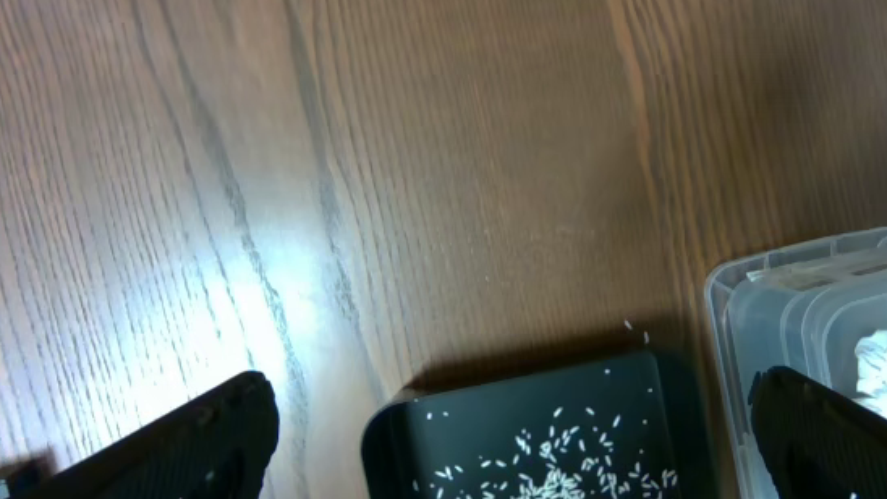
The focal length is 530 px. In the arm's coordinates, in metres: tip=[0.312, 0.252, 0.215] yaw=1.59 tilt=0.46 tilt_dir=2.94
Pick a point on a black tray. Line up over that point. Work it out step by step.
Black tray: at (638, 404)
Going straight down, the gripper lands at: (469, 265)
Gap right in the picture ≈ 0.106 m
Gap up in the picture ≈ -0.088 m
Picture right, in the arm's axes = (cos(yaw), sin(yaw)) = (cos(1.59), sin(1.59)) = (-0.019, 1.000)
Picture up, in the arm's axes = (-sin(yaw), cos(yaw)) = (-1.000, -0.019)
Move = gap right × picture right + gap up × picture up = 0.106 × (-0.019, 1.000) + (-0.088) × (-1.000, -0.019) = (0.086, 0.108) m
New position = tip + move = (0.312, 0.252) + (0.086, 0.108) = (0.398, 0.360) m
Distance to move = √(0.086² + 0.108²) = 0.138 m
Already lined up (within 0.02 m)? 0.138 ≥ 0.02, so no
